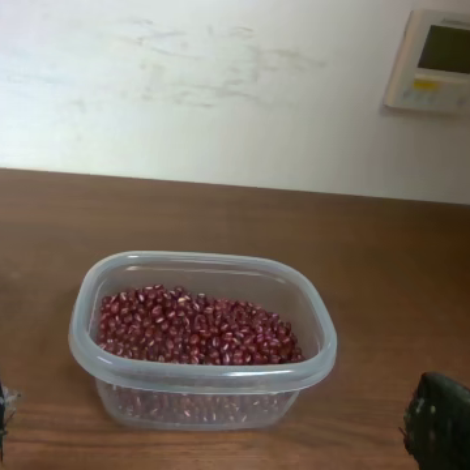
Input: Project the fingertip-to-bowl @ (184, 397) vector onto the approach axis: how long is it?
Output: 11.0 cm
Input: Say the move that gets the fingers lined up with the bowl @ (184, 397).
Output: Left 1.6 cm and down 11.5 cm
